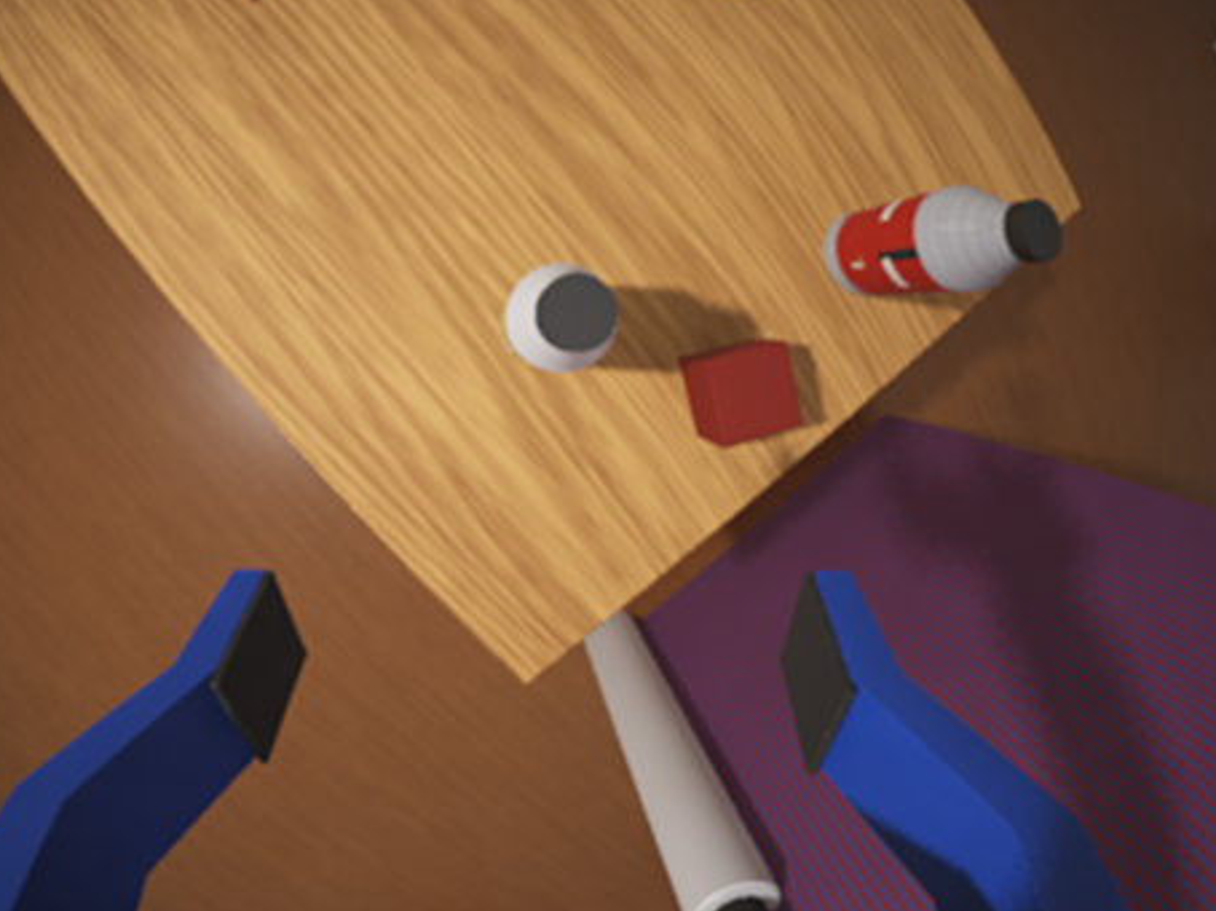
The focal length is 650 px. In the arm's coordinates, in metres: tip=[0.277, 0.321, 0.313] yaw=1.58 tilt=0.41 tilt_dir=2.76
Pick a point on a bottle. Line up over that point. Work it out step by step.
Bottle: at (561, 317)
Spot straight below the gripper: (495, 425)
Offset right in the picture: about 0.023 m
Offset up in the picture: about 0.057 m
Picture right, in the arm's axes = (cos(yaw), sin(yaw)) = (cos(1.58), sin(1.58)) = (-0.009, 1.000)
Picture up, in the arm's axes = (-sin(yaw), cos(yaw)) = (-1.000, -0.009)
Move = offset right * picture right + offset up * picture up = 0.023 * (-0.009, 1.000) + 0.057 * (-1.000, -0.009) = (-0.057, 0.022) m
New position = tip + move = (0.277, 0.321) + (-0.057, 0.022) = (0.220, 0.343) m
Distance to move = sqrt((-0.057)^2 + 0.022^2) = 0.061 m
Lined up before moving (within 0.02 m)? 0.061 >= 0.02, so no
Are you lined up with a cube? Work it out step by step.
Cube: at (740, 392)
Spot straight below the gripper: (495, 425)
Offset right in the picture: about 0.131 m
Offset up in the picture: about 0.023 m
Picture right, in the arm's axes = (cos(yaw), sin(yaw)) = (cos(1.58), sin(1.58)) = (-0.009, 1.000)
Picture up, in the arm's axes = (-sin(yaw), cos(yaw)) = (-1.000, -0.009)
Move = offset right * picture right + offset up * picture up = 0.131 * (-0.009, 1.000) + 0.023 * (-1.000, -0.009) = (-0.024, 0.131) m
New position = tip + move = (0.277, 0.321) + (-0.024, 0.131) = (0.253, 0.452) m
Distance to move = sqrt((-0.024)^2 + 0.131^2) = 0.133 m
Lined up (within 0.02 m)? 0.133 >= 0.02, so no
